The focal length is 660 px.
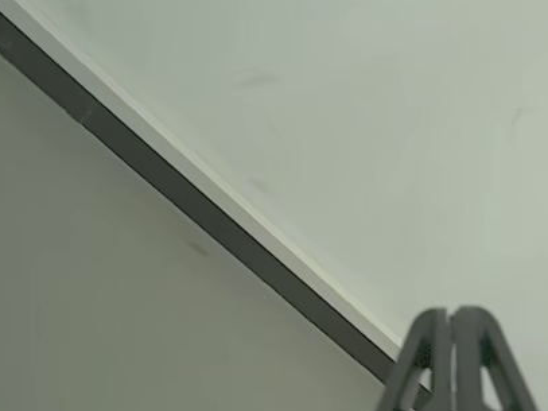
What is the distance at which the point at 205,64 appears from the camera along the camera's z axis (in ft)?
2.40

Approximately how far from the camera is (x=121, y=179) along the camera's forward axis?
0.80 m

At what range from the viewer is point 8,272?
0.65 meters

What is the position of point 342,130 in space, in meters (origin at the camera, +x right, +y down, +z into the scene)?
(0.074, -0.080, 0.715)

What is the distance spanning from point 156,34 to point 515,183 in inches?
15.75

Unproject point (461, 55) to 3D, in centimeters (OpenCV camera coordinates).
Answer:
(18.1, -14.7, 63.8)

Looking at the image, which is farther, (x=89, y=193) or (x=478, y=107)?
(x=89, y=193)

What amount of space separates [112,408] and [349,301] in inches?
12.13

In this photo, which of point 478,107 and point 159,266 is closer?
point 478,107

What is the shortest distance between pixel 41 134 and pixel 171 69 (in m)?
0.15

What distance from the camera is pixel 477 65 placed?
63.6cm

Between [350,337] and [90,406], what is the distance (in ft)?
1.10

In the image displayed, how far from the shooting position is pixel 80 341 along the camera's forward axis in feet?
2.11

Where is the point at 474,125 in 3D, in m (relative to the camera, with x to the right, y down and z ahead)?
(0.204, -0.084, 0.664)

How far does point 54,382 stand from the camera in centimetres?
60.4

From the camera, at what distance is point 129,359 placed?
66.2cm

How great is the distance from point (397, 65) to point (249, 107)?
16.8 cm

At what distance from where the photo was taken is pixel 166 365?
68.0cm

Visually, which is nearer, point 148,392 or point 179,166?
point 148,392

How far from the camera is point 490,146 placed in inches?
26.28

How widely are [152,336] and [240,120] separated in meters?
0.24
